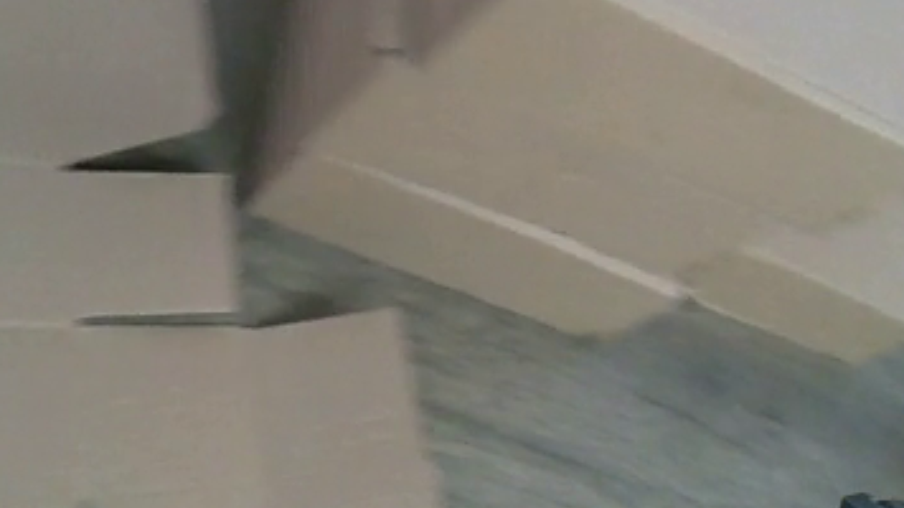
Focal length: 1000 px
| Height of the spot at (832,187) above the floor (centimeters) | 15.3 |
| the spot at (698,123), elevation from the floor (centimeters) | 15.4 |
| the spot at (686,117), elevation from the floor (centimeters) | 15.4 |
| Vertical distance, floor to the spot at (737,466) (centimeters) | 0.0 |
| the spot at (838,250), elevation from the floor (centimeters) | 5.2 |
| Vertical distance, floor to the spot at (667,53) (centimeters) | 17.5 |
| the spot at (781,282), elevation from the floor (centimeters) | 4.0 |
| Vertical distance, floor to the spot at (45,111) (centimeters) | 0.0 |
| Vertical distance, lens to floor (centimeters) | 34.4 |
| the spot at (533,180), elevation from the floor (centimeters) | 9.3 |
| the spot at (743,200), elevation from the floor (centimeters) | 12.7 |
